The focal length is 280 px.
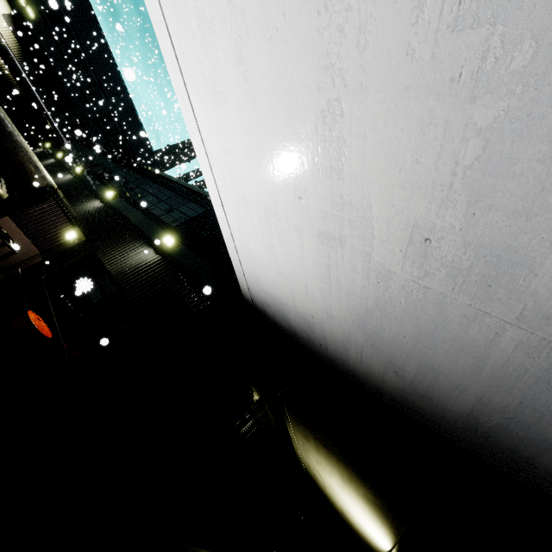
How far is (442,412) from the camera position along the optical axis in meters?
2.40

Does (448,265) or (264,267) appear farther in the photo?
(264,267)

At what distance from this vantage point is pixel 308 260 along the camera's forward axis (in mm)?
2691

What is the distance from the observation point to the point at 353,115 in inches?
61.1

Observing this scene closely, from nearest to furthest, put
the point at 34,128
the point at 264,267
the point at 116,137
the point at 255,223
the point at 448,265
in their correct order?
1. the point at 448,265
2. the point at 255,223
3. the point at 264,267
4. the point at 34,128
5. the point at 116,137

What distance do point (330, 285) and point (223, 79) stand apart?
1953 mm

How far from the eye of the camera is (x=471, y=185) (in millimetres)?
1305

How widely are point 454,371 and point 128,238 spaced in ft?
30.3

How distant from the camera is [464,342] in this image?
1.83 meters

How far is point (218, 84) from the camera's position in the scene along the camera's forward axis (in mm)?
2270

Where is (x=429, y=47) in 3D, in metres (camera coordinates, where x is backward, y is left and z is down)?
(-1.15, -0.64, -0.95)

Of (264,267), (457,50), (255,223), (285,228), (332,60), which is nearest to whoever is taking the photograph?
(457,50)

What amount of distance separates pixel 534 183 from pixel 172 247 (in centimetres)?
783

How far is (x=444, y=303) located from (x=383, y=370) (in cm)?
124

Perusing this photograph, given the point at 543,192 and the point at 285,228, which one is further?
the point at 285,228

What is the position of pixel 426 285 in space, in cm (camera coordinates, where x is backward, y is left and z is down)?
(-180, -98, 6)

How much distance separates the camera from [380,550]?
322 inches

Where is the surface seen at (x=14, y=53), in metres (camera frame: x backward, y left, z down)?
(-23.48, 22.27, -18.90)

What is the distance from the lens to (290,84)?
1755mm

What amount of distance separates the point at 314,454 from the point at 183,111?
8.67m

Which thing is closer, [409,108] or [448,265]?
[409,108]

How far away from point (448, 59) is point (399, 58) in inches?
8.5

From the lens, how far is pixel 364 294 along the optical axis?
2.33m
